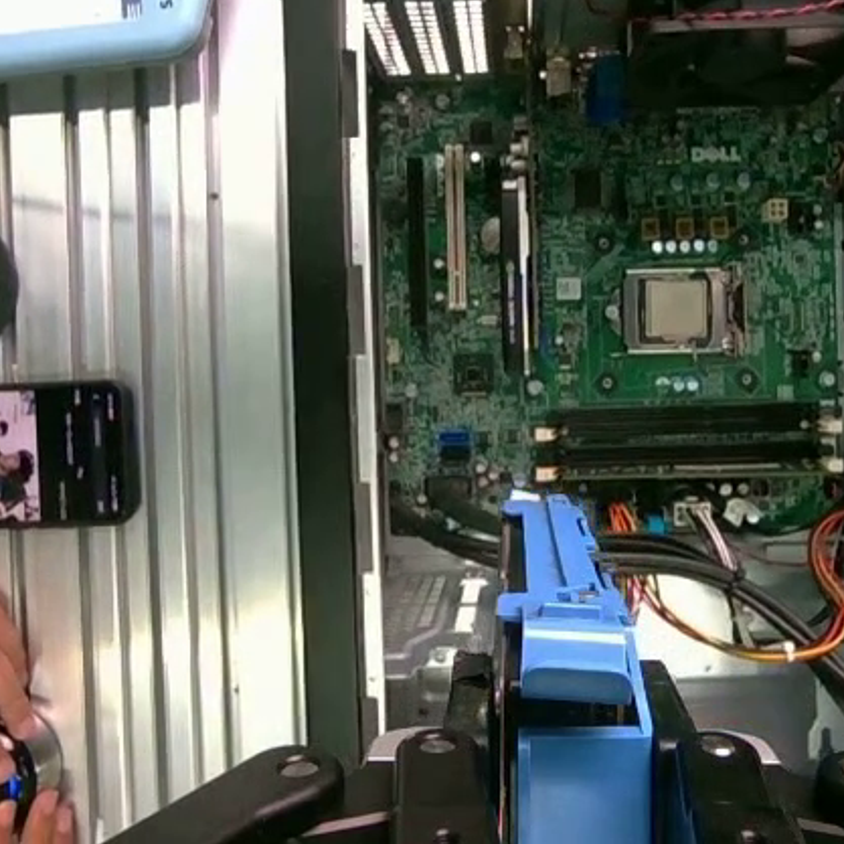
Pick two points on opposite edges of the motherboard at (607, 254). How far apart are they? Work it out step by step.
True span ≈ 19.8 cm
Edges: (594, 493), (615, 121)
Apparent span = √((615 − 594)² + (493 − 121)²) = 373 px
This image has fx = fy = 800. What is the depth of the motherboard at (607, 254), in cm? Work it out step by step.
Depth = focal length × true span / apparent span = 800 × 19.8 / 373 = 42.5 cm
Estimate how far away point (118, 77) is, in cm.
44.4
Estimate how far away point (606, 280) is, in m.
0.428
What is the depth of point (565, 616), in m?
0.141
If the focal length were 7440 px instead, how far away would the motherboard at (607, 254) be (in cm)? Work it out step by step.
Depth = focal length × true span / apparent span = 7440 × 19.8 / 373 = 394.9 cm
